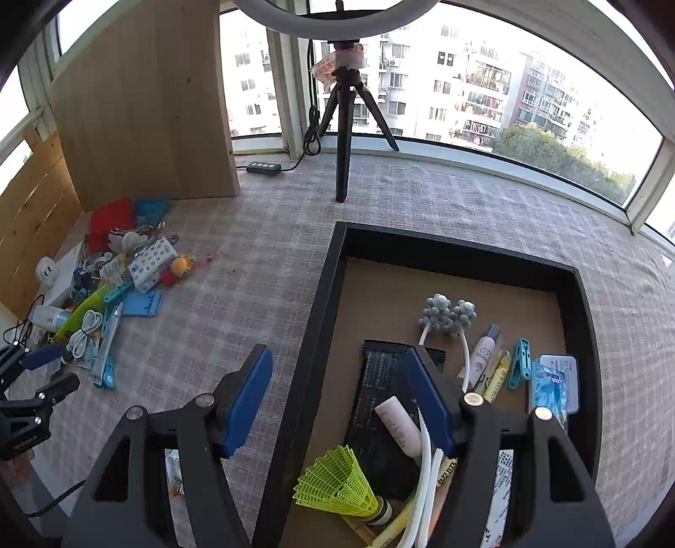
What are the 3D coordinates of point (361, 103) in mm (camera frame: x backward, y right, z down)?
(-373, 40, -306)

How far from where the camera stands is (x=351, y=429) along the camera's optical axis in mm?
187

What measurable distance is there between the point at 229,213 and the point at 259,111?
0.221 metres

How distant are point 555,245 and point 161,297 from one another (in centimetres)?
58.4

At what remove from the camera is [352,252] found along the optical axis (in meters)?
0.290

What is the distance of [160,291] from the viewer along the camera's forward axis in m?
0.280

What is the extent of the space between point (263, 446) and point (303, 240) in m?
0.237

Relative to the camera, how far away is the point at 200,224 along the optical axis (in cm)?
34.7

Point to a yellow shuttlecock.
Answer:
(338, 485)

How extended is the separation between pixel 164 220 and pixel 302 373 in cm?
36.4

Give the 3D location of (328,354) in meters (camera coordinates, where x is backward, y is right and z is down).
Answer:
(-0.238, -0.009, 0.070)

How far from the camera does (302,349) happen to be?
0.195 meters

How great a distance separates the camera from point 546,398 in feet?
0.522

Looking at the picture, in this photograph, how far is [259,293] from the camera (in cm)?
27.9

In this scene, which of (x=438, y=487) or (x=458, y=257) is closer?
(x=438, y=487)

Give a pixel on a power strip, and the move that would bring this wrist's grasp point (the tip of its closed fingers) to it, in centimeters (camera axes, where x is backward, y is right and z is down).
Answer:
[264, 167], offset (-26.5, -12.6, -22.6)

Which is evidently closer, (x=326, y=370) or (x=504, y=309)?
(x=326, y=370)

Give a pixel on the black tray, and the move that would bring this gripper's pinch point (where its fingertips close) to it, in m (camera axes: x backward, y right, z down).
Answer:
[314,337], offset (-0.071, -0.020, 0.008)

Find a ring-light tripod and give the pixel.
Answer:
[344,139]

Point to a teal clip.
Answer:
(519, 369)

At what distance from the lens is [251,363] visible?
0.307 feet

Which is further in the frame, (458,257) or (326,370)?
(458,257)

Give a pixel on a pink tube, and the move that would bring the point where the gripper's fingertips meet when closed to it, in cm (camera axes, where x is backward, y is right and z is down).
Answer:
[399, 426], offset (-4.2, 4.5, 7.5)
